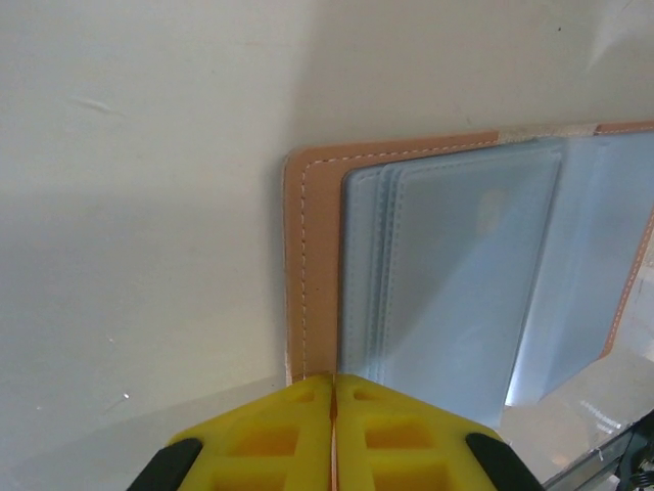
Check if pixel (237, 441) is closer to camera than pixel (573, 128). yep
From the camera, how far is pixel (422, 53) in centimeters? Number only. 8.3
From where the camera sits, does pixel (87, 348) lie nearer than pixel (613, 254)? yep
Pixel (546, 30) — depth in centimeters? Number only. 10.0
What's the 3D distance pixel (546, 30) to pixel (613, 254) in centimeters? Number only. 9.3
Pixel (87, 348) and pixel (243, 378): distance in centimeters? Number only. 3.3
